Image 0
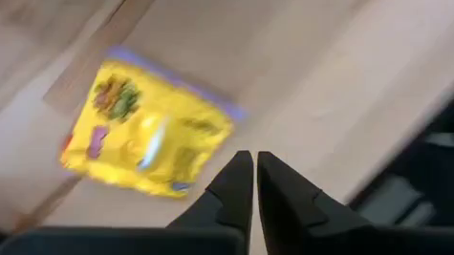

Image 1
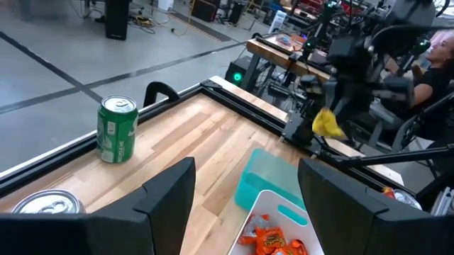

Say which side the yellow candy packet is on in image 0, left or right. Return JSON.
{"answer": "left"}

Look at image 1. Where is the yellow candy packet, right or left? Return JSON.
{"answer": "right"}

